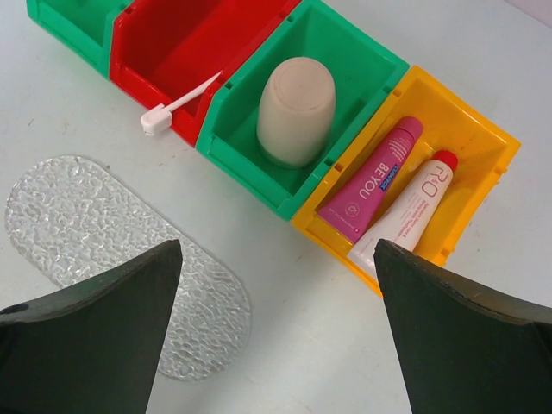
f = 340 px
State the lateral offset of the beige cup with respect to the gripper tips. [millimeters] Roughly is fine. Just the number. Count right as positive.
+16
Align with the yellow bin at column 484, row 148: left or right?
right
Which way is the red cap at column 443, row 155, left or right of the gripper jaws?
right
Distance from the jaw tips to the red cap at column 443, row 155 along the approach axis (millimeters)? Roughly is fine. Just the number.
178
